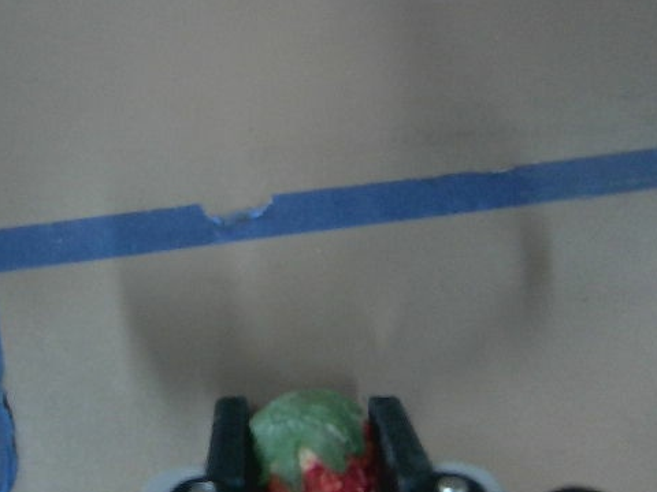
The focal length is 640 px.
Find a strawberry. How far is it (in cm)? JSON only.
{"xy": [314, 446], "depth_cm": 13.3}
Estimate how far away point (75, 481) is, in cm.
15.3
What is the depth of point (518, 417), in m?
0.16
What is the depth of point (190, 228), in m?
0.15
